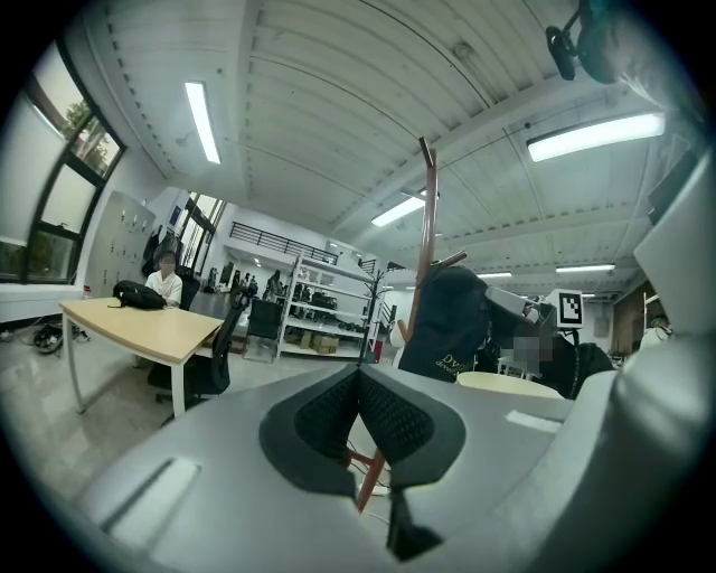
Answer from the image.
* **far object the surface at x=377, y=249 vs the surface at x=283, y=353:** the surface at x=377, y=249
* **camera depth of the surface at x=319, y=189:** 254 centimetres
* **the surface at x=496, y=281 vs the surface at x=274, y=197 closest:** the surface at x=274, y=197
